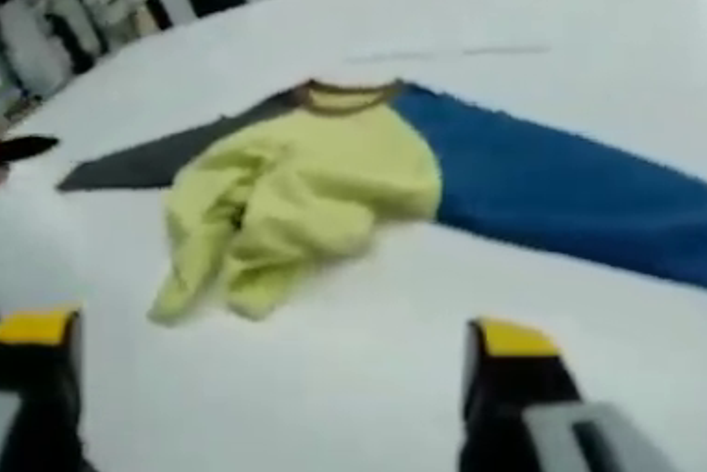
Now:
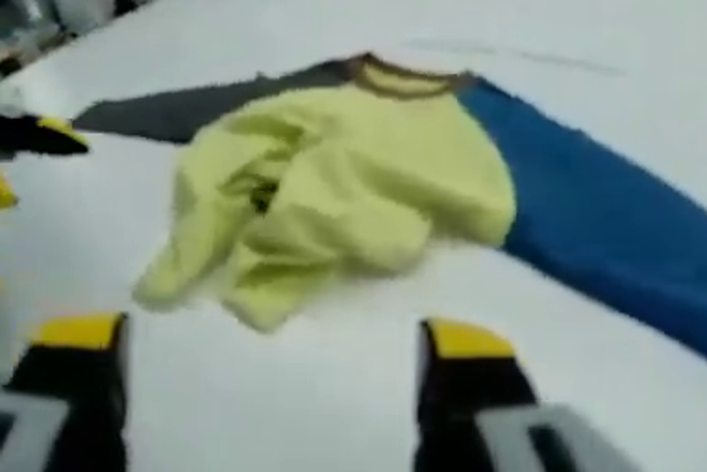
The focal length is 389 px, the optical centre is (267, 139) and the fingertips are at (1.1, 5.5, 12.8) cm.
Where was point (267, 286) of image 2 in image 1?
[254, 285]
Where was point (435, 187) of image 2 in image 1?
[375, 184]
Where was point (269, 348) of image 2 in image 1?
[262, 334]
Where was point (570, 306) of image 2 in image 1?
[505, 256]
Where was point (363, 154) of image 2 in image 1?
[313, 168]
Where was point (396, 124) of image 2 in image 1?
[340, 138]
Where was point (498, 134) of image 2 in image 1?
[427, 129]
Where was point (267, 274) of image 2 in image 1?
[252, 276]
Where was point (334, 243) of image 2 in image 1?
[297, 242]
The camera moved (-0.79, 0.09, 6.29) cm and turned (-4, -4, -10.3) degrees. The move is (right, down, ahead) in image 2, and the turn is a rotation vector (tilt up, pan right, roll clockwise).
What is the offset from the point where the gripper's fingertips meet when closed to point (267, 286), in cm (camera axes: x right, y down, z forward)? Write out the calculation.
Same point in image 1: (254, 285)
Lens distortion: too large to triangulate
Depth ≈ 21.7 cm
Right of the camera ≈ 0.0 cm
Down from the camera ≈ 8.6 cm
Offset = (right, down, depth) - fingertips = (0.0, 8.6, 21.7) - (1.1, 5.5, 12.8) = (-1.1, 3.1, 8.9) cm
Would the fingertips close on that exact spot? no
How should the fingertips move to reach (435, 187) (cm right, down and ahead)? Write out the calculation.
Same point in image 1: (375, 184)
Lens distortion: too large to triangulate
Depth ≈ 21.3 cm
Right of the camera ≈ 9.9 cm
Down from the camera ≈ 2.8 cm
Offset = (right, down, depth) - fingertips = (9.9, 2.8, 21.3) - (1.1, 5.5, 12.8) = (8.8, -2.7, 8.5) cm
Would the fingertips close on that exact spot? no
